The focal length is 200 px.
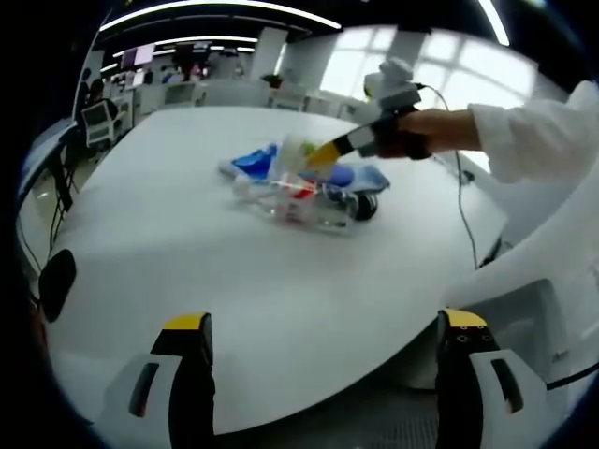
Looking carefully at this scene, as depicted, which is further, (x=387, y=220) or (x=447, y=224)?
(x=447, y=224)

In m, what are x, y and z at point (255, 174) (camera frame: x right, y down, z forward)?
(-0.116, -0.102, 0.340)

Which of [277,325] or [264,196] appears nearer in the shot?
[277,325]

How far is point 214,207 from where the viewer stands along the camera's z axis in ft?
0.852

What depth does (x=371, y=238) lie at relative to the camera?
0.306 m

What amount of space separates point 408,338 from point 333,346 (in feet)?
0.306

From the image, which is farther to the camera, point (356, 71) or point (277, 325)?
point (356, 71)

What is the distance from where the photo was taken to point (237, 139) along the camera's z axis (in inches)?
18.62

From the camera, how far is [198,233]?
217mm

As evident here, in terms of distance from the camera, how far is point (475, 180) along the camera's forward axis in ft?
5.671

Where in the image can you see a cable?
[460, 208]

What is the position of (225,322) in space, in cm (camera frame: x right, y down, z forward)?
(-8.6, 8.4, 15.3)

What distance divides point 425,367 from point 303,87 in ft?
11.598

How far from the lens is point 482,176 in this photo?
1.645 meters

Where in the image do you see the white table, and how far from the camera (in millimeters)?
(187, 252), 192 millimeters

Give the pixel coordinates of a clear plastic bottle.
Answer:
(309, 208)

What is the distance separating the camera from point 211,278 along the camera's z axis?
18.1cm

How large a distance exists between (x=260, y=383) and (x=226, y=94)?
1.521 m

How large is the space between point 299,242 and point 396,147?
0.632 ft

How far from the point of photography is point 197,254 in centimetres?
19.5
